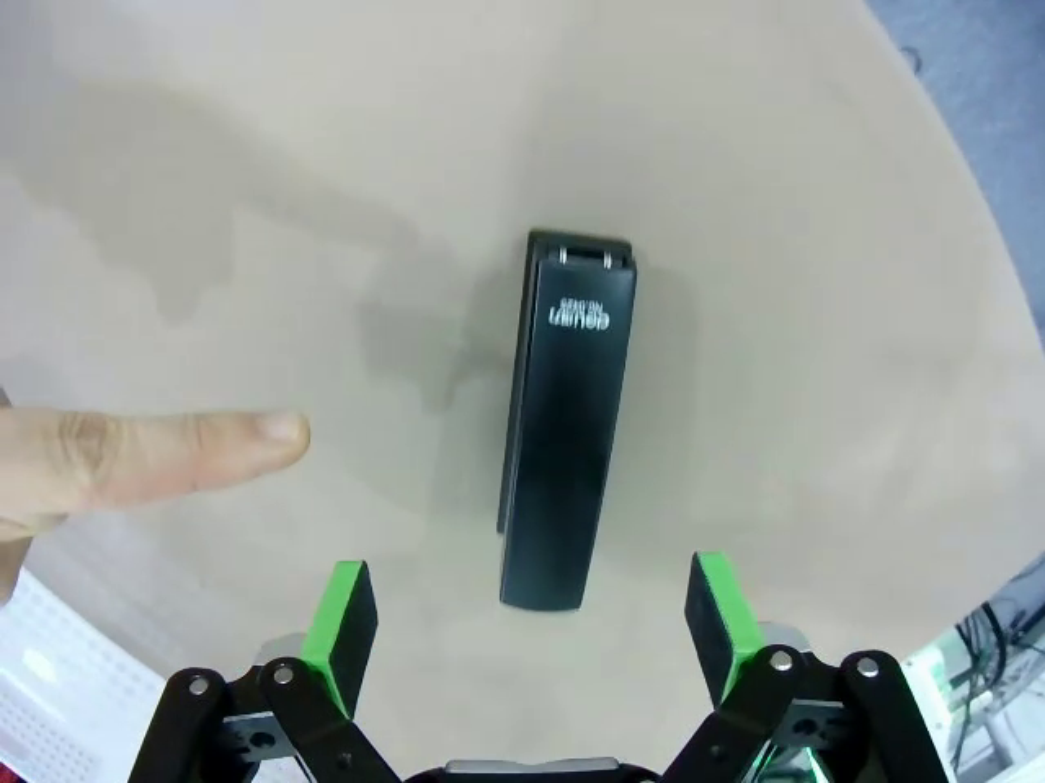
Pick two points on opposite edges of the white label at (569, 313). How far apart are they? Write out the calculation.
Real span ≈ 1.6 cm
Edges: (549, 312), (607, 317)
Span in pixels = √((607 - 549)² + (317 - 312)²) = 58 px
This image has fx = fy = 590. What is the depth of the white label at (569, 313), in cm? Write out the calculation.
Distance from the camera = focal length × real span / span in pixels = 590 × 1.6 / 58 = 16.3 cm
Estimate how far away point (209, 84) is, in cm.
15.8
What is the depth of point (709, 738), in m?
0.079
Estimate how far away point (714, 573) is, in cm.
12.4
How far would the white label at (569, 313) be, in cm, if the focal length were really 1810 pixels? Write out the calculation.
Distance from the camera = focal length × real span / span in pixels = 1810 × 1.6 / 58 = 49.9 cm
